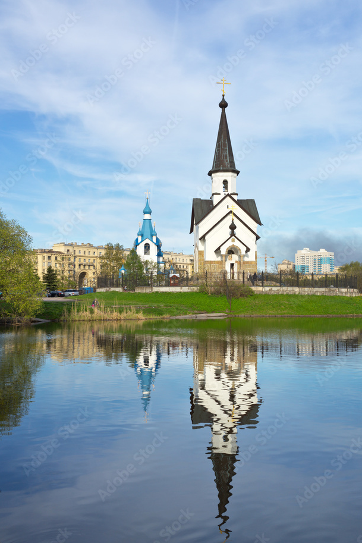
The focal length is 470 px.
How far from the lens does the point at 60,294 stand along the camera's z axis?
67855mm

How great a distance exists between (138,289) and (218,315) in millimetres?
13062

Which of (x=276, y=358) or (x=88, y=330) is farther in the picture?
(x=88, y=330)

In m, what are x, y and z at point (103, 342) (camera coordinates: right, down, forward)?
(-3.50, 3.23, 21.10)

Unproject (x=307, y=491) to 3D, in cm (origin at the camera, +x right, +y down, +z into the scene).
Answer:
(160, 277, 590)

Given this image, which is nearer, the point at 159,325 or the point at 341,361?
the point at 341,361

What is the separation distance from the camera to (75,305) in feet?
129

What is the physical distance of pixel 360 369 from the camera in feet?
46.8

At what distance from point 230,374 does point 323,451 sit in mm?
5948

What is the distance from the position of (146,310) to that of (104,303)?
5039 millimetres

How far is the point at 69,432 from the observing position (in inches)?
316

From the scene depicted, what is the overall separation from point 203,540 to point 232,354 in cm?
1208

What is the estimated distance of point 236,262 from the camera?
54845mm

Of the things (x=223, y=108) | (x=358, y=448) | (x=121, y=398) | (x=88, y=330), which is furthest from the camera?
(x=223, y=108)

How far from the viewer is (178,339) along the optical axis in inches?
869

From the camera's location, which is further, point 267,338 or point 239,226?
point 239,226

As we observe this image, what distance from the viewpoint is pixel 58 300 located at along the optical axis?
164 ft

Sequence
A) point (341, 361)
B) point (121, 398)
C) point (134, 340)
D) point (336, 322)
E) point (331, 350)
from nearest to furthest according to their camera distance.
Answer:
point (121, 398)
point (341, 361)
point (331, 350)
point (134, 340)
point (336, 322)

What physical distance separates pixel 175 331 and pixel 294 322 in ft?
37.4

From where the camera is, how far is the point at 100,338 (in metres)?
23.0

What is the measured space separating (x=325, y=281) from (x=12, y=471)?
45.7m

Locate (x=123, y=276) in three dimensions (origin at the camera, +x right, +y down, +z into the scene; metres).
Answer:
(-6.69, 0.55, 54.06)

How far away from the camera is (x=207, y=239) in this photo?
180 feet
